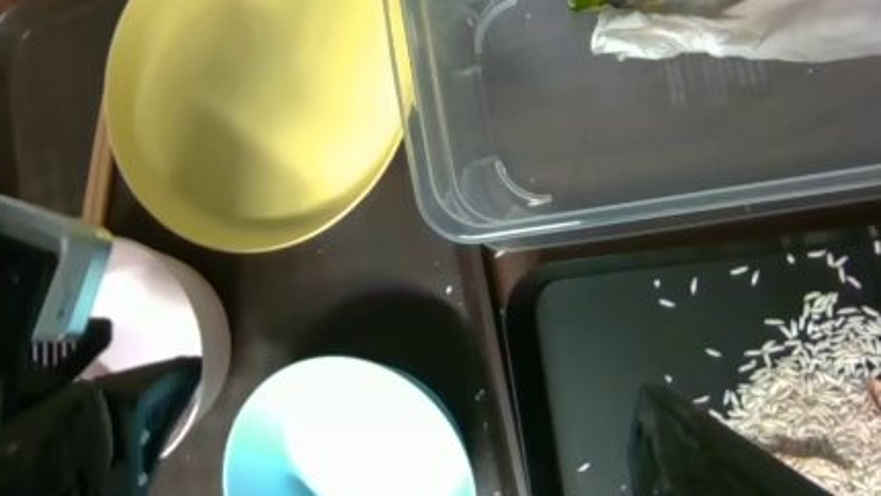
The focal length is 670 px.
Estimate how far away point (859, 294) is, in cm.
27.1
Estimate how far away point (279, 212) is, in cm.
36.4
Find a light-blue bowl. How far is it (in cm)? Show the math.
Location: (347, 470)
Endpoints: (224, 463), (468, 463)
Apparent size = 468 − 224 = 244 px
Actual size ≈ 11.5 cm
Distance from the camera = focal length × actual size ÷ apparent size = 670 × 11.5 ÷ 244 = 31.6 cm
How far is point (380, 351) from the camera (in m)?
0.34
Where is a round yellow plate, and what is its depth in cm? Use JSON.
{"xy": [250, 107], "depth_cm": 37.3}
